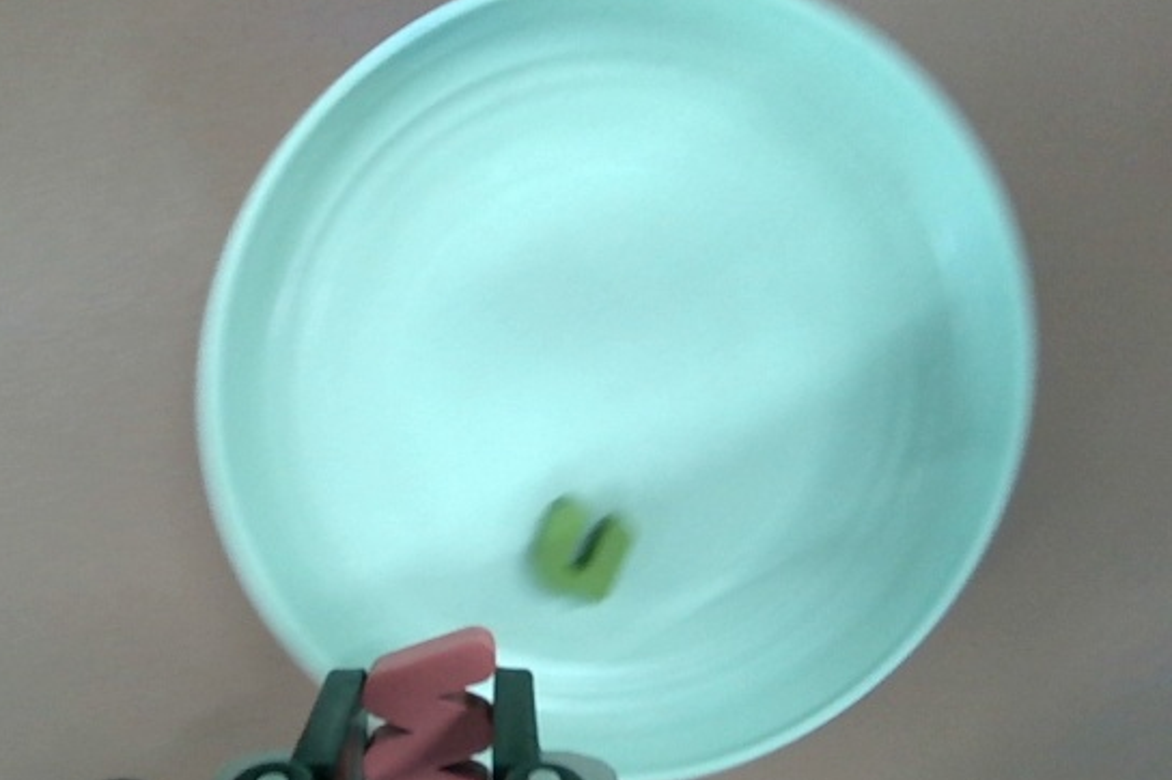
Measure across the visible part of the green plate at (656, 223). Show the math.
Real size ≈ 19.6 cm
Opposite edges: (238, 221), (1008, 492)
Apparent size = √((1008 − 238)² + (492 − 221)²) = 816 px
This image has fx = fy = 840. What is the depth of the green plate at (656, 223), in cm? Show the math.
Depth = focal length × real size ÷ apparent size = 840 × 19.6 ÷ 816 = 20.2 cm
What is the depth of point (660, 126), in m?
0.205
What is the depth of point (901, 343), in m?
0.215
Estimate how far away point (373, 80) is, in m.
0.182
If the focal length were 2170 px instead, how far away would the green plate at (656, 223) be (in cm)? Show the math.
Depth = focal length × real size ÷ apparent size = 2170 × 19.6 ÷ 816 = 52.1 cm
